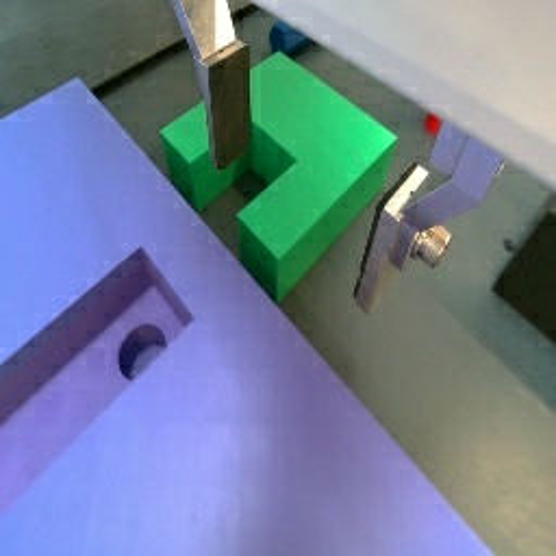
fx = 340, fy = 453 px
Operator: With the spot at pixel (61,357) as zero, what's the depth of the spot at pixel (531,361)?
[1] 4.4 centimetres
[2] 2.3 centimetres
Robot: [1]
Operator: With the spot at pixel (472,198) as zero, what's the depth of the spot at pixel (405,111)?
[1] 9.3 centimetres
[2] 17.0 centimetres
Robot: [2]
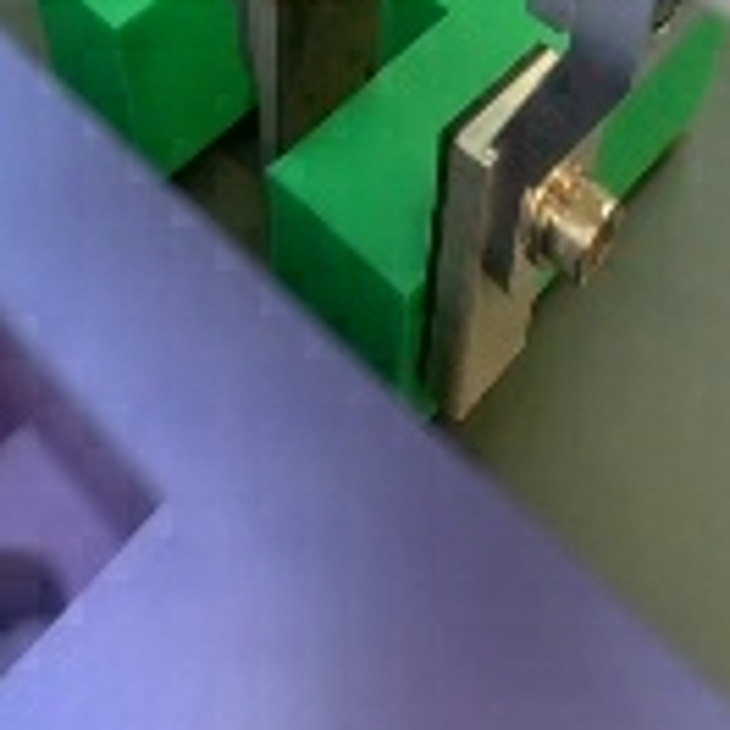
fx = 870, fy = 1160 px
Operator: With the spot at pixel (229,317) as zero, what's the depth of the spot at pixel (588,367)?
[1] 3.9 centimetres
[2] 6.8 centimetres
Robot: [2]
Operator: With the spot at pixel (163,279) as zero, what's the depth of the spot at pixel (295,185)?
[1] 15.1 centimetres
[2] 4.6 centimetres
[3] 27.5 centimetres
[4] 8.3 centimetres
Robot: [2]
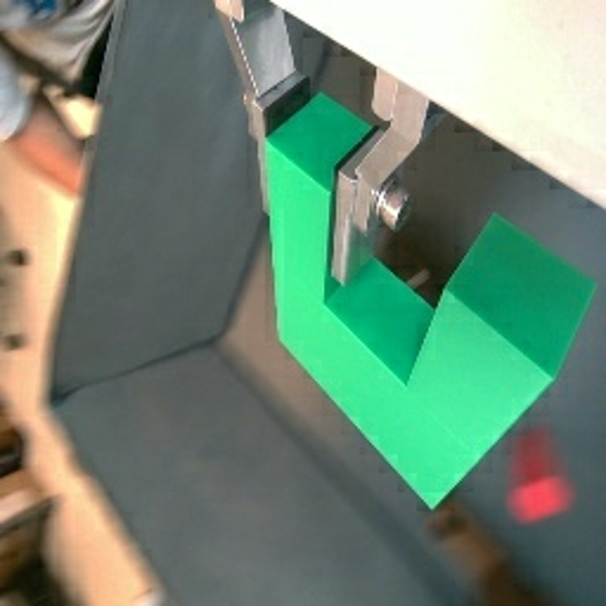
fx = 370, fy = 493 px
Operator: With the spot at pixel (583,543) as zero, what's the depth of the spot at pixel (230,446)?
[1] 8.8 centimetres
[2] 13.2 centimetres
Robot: [2]
